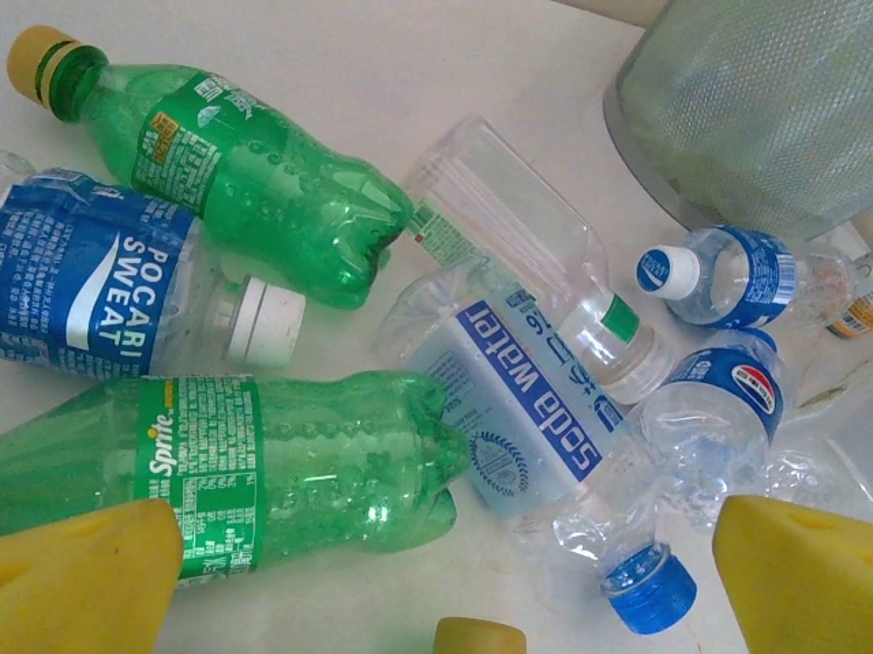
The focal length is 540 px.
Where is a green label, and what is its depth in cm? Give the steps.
Location: (198, 432)
Edge pixels: (200, 378), (200, 581)
Size in the image = 581 - 378 = 203 px
Actual size ≈ 5.5 cm
Distance = focal length × actual size / size in the image = 540 × 5.5 / 203 = 14.6 cm
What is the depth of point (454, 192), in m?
0.24
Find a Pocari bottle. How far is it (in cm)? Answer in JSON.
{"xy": [116, 289], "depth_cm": 15.3}
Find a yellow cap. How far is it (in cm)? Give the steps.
Location: (459, 634)
Edge pixels: (435, 635), (524, 635)
Size in the image = 524 - 435 = 89 px
Actual size ≈ 2.8 cm
Distance = focal length × actual size / size in the image = 540 × 2.8 / 89 = 17.0 cm
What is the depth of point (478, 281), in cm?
21.4
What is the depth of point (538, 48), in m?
0.45
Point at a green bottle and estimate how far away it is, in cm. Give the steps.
Location: (274, 470)
Edge pixels: (231, 377), (236, 573)
Size in the image = √((236 - 231)² + (573 - 377)²) = 196 px
Actual size ≈ 5.4 cm
Distance = focal length × actual size / size in the image = 540 × 5.4 / 196 = 14.9 cm
